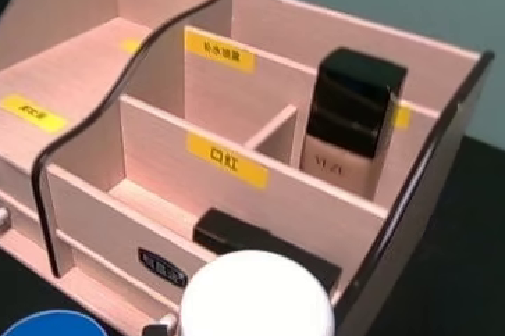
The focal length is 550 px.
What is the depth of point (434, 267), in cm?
35.5
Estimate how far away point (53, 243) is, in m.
0.311
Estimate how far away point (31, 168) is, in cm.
29.1
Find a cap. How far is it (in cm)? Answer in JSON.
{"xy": [359, 84], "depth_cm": 24.7}
